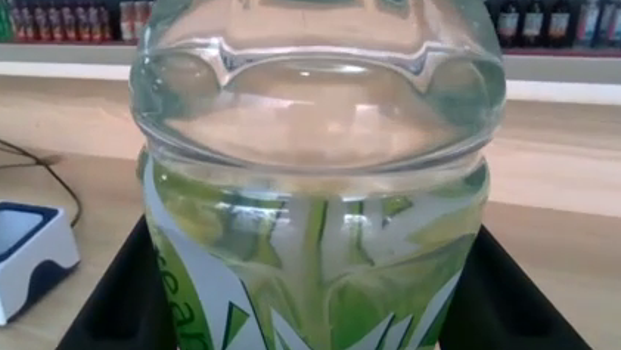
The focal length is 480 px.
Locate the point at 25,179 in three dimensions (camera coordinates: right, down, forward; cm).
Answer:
(-40.1, 0.6, 64.7)

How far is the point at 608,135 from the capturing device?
1.585 ft

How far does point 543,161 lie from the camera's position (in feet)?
1.68

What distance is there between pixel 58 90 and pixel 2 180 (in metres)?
0.16

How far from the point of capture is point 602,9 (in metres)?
1.65

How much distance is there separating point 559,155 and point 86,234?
50.3cm

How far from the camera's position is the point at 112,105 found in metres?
0.69

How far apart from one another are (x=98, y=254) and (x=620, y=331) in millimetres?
465

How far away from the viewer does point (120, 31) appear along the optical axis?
221.2 centimetres

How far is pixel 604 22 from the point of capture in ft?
5.43

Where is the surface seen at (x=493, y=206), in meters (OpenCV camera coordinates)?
(0.197, 0.035, 0.542)

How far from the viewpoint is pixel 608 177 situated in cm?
50.0

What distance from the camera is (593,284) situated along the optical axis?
1.393 feet

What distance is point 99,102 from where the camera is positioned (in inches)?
27.60

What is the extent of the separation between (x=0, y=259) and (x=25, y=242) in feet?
0.08

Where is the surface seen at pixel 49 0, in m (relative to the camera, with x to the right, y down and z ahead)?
(-1.218, -0.813, 2.209)

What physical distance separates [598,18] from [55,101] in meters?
1.65

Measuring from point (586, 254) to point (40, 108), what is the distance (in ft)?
2.52
